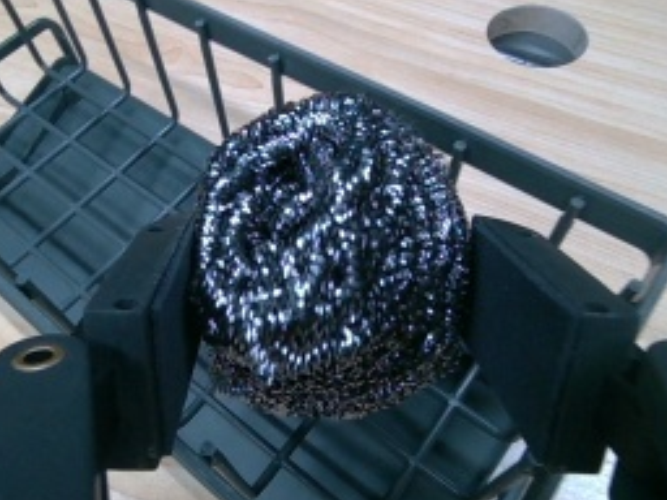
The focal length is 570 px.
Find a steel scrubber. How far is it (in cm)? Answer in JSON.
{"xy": [329, 272], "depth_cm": 8.7}
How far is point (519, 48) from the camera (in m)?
0.302
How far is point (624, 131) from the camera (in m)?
0.251
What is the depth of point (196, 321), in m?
0.093
